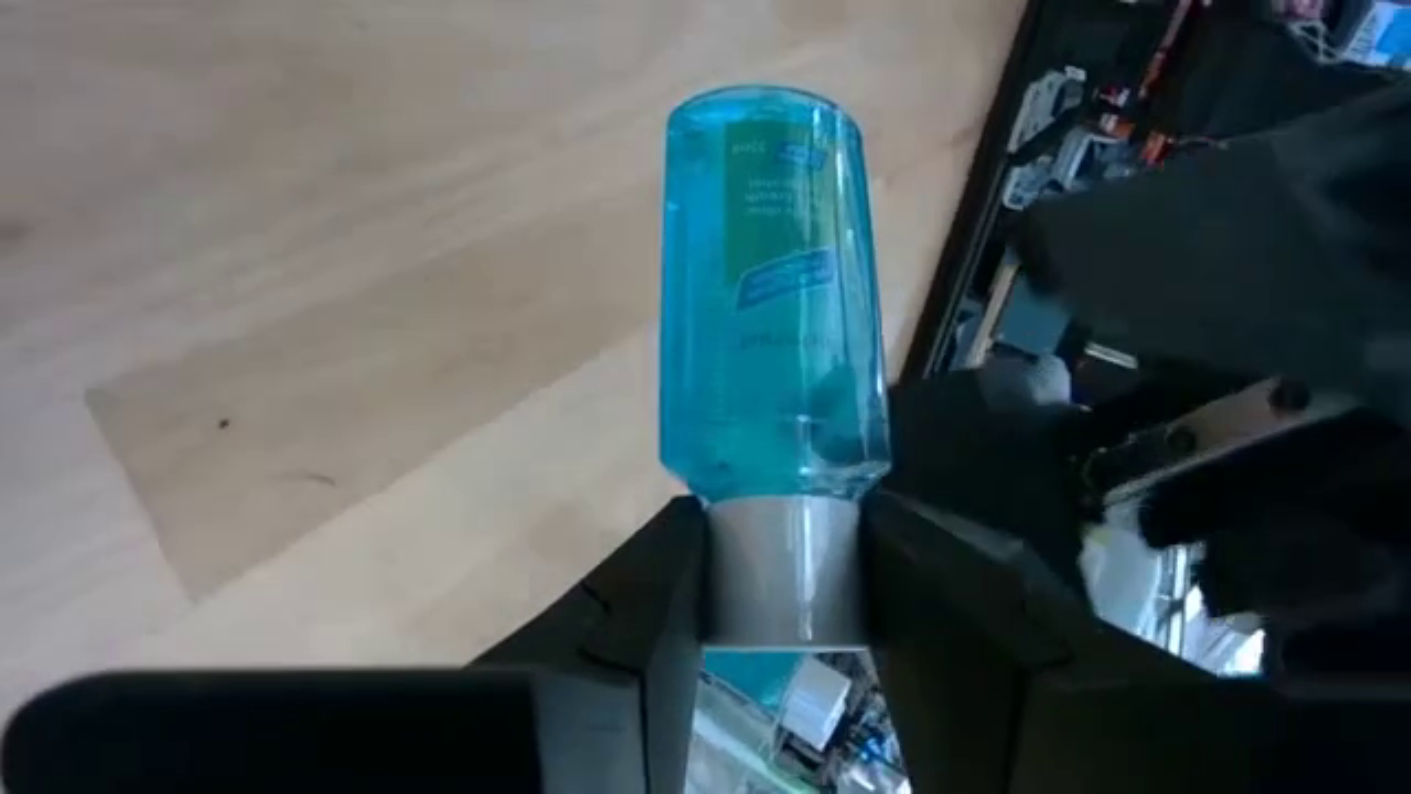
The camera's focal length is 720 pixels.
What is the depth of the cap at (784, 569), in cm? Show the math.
Physical span ≈ 1.9 cm
Edge pixels: (783, 496), (786, 649)
Apparent span = √((786 − 783)² + (649 − 496)²) = 153 px
Depth = focal length × physical span ÷ apparent span = 720 × 1.9 ÷ 153 = 8.9 cm
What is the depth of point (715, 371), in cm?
10.1
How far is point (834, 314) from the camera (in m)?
0.10
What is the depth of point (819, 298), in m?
0.10
